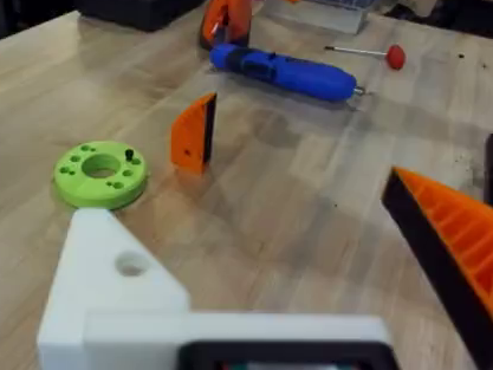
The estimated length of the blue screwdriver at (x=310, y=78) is 0.225 meters.
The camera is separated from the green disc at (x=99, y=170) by 0.443 meters.
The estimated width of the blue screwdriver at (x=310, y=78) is 0.041 meters.
